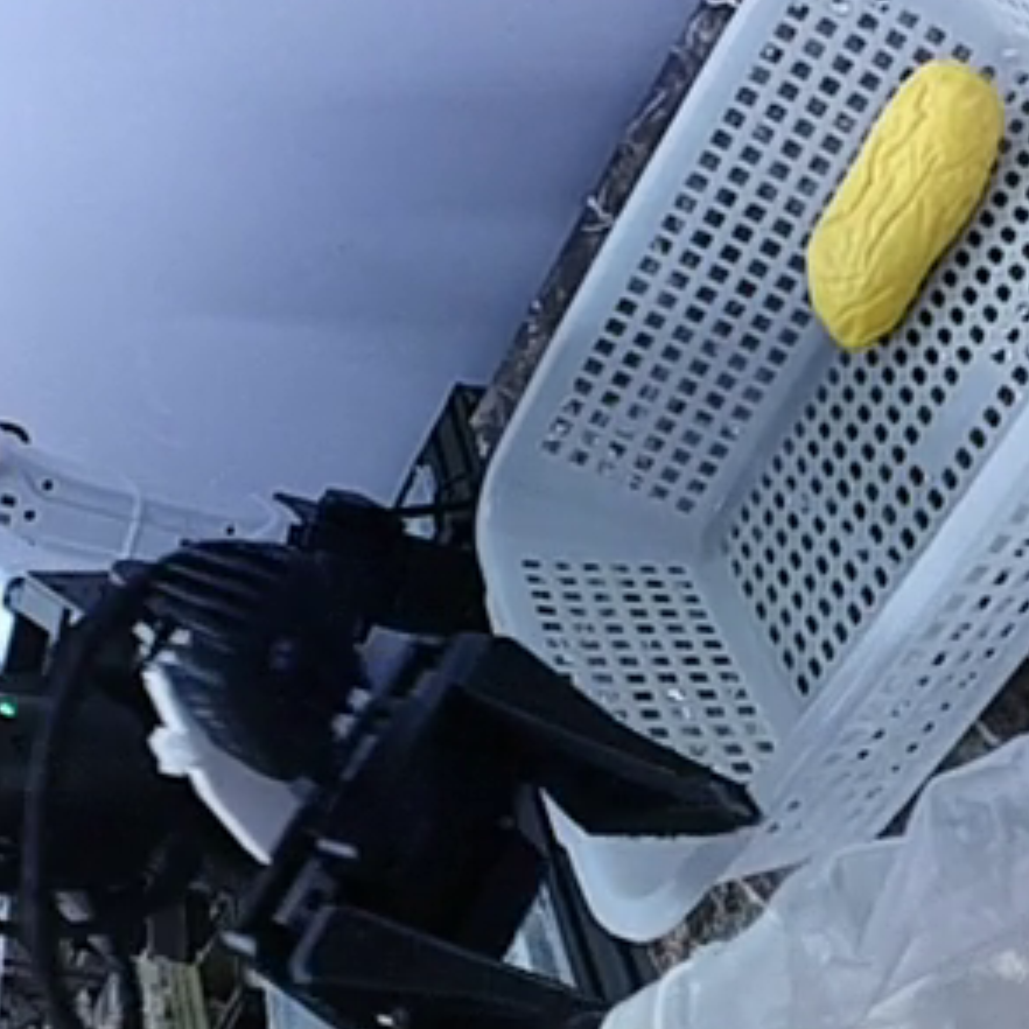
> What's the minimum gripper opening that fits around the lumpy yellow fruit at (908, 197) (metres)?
Approximately 0.049 metres.
